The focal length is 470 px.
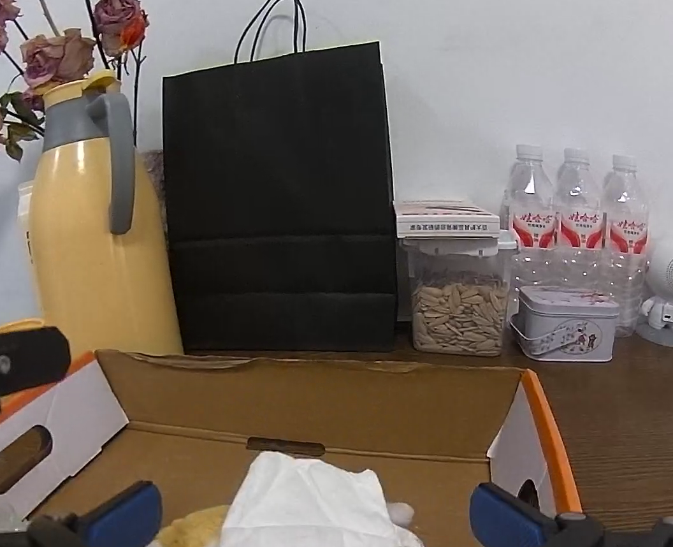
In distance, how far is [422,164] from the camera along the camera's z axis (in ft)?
1.902

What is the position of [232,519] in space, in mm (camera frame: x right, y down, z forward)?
(-40, 91, 158)

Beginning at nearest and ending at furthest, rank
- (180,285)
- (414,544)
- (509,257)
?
(414,544)
(509,257)
(180,285)

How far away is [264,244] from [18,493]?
347 millimetres

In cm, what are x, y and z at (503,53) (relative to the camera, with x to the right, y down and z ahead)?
(20.8, -28.8, 53.1)

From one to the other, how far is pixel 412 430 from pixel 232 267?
0.296 m

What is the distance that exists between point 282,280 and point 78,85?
0.980ft

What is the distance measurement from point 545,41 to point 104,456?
2.170 feet

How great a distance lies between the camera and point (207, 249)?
52.1cm

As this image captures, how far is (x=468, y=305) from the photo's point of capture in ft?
1.541

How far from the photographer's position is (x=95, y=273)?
391 millimetres

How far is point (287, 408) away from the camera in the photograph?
318mm

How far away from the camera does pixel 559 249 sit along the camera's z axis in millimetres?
520

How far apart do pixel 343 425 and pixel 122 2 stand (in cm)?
46.7

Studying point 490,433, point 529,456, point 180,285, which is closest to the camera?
point 529,456

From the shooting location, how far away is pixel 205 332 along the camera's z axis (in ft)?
1.763

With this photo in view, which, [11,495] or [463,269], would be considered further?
[463,269]

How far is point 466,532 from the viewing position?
0.751 ft

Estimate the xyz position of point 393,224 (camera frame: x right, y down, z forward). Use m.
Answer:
(0.058, -0.051, 0.482)

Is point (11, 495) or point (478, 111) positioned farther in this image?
point (478, 111)

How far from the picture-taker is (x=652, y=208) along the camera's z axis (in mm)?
533

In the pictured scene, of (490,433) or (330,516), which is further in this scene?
(490,433)

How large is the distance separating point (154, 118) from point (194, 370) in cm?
43.7
